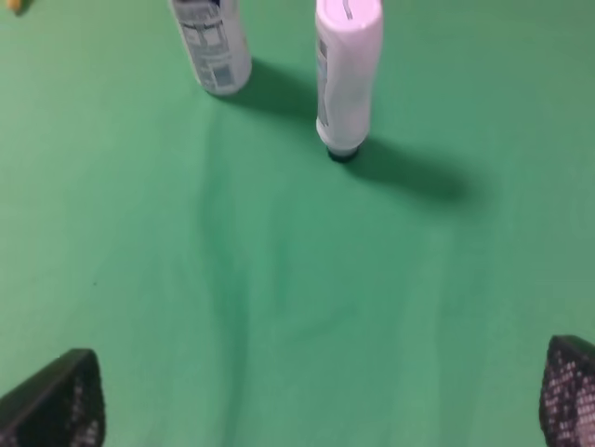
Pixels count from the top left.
**Relative to the gripper's current aim, how far over and up or down is the blue-capped white spray can? (Unit: metres)**
left by 0.064 and up by 0.042

**Give the along-axis distance from the fingertip plane to the blue-capped white spray can. (Unit: metres)**
0.327

